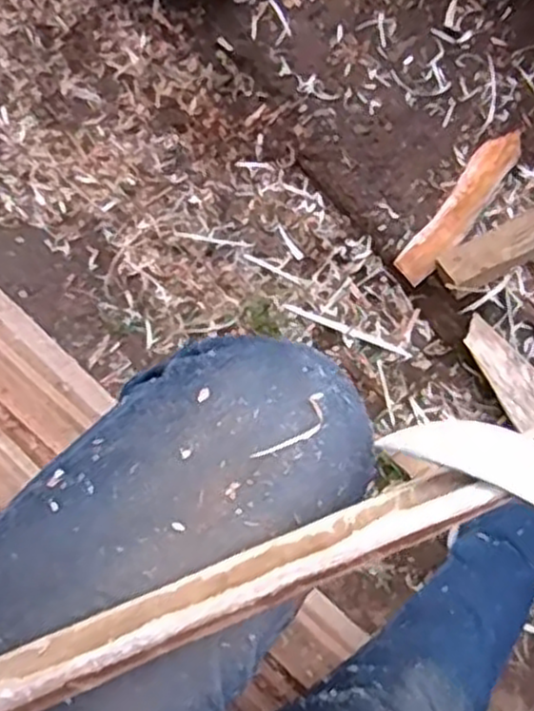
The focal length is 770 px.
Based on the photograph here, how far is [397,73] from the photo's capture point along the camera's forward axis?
1101 mm

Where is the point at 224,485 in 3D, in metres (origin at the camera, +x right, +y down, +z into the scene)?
(-0.018, 0.060, 0.362)

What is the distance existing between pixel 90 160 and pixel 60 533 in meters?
0.92

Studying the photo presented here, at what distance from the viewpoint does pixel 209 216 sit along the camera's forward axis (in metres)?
1.19

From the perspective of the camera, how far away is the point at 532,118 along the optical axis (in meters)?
1.06

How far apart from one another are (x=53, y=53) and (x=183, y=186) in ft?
0.99

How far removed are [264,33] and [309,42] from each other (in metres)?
0.07

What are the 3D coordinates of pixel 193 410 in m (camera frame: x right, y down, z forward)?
(-0.033, 0.026, 0.379)

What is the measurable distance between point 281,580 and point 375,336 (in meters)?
0.81

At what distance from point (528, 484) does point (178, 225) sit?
936 millimetres

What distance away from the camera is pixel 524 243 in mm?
993

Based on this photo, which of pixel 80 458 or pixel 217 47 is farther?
pixel 217 47

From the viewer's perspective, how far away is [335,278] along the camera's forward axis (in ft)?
3.71

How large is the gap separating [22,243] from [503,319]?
66.8 centimetres

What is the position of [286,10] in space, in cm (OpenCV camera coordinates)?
(3.3, -50.7, 112.5)

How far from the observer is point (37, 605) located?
382 millimetres

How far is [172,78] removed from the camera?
1208 mm

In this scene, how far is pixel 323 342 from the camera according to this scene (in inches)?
45.17

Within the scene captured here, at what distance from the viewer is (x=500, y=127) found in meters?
1.06
